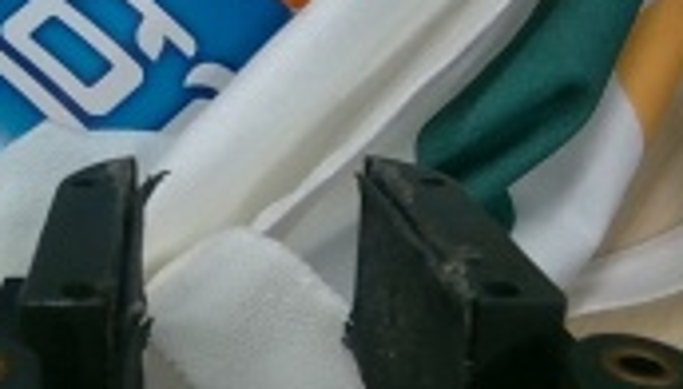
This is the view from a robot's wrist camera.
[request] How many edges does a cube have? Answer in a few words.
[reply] Twelve edges
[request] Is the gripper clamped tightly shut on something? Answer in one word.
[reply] No
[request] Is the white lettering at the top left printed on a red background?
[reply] No, the background is blue.
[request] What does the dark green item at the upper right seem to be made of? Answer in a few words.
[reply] Smooth fabric
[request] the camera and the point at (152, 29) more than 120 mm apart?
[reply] yes
